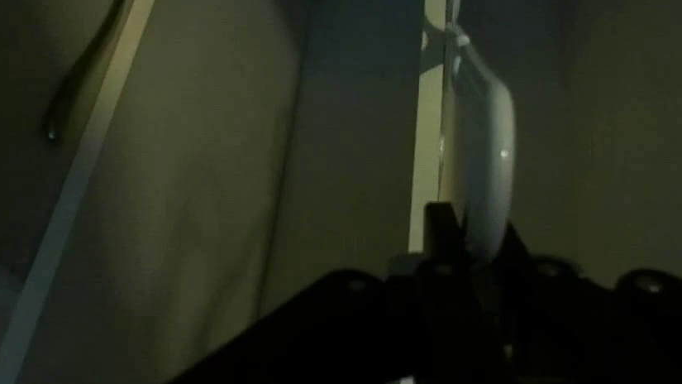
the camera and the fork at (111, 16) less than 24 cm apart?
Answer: no
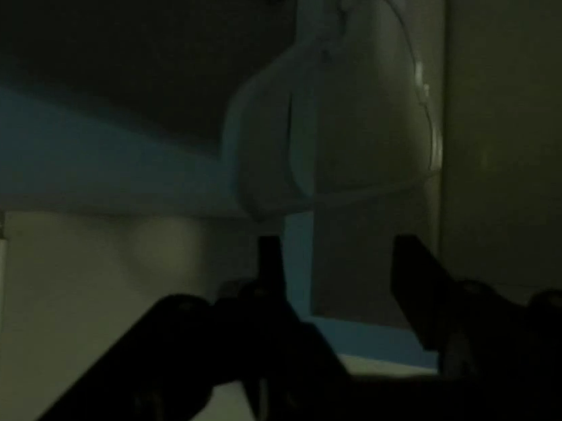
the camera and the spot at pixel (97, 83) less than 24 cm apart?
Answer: yes
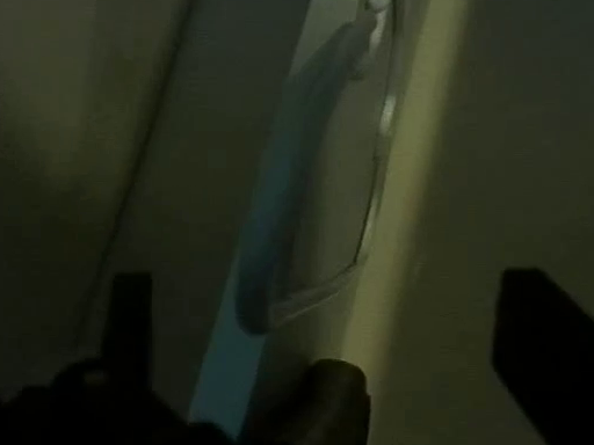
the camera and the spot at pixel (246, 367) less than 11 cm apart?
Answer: no
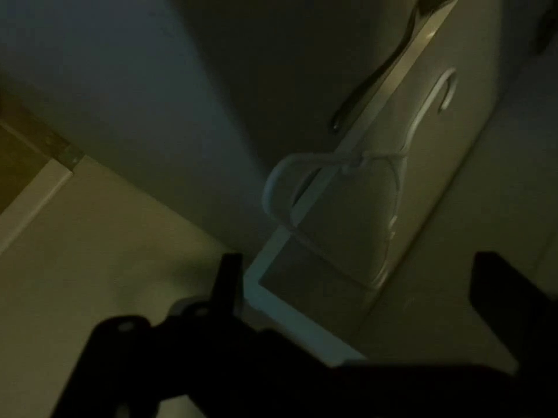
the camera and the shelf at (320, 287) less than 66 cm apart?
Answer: yes
